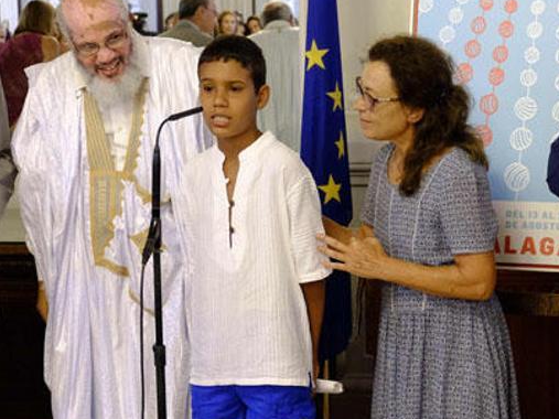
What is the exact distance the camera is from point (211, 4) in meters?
7.16

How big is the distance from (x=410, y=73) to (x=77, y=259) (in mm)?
1160

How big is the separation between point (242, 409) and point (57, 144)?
95 centimetres

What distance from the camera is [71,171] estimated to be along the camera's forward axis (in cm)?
365

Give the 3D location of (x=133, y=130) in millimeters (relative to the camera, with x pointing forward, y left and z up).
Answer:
(3650, 412, 223)

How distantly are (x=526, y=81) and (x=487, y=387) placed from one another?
1012 mm

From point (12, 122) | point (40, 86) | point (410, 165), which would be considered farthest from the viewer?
point (12, 122)

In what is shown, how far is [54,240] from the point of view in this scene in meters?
3.69

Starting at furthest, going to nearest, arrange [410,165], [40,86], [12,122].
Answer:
1. [12,122]
2. [40,86]
3. [410,165]

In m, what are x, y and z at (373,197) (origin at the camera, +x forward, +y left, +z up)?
(3.28, -0.24, 0.03)

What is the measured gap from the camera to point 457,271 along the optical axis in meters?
3.06

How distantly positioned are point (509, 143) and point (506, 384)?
2.67 feet

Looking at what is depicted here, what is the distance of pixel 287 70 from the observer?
6169 millimetres

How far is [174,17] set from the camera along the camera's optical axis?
33.4 feet

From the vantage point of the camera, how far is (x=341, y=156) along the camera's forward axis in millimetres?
4306

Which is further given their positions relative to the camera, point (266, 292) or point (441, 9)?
point (441, 9)

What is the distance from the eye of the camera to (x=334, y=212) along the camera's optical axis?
426 centimetres

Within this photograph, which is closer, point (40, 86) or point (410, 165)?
point (410, 165)

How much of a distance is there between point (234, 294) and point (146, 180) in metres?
0.59

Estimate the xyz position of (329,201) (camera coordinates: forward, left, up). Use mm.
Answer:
(4239, -163, 27)

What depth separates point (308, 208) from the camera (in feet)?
10.5

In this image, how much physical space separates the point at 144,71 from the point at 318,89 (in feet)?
2.71
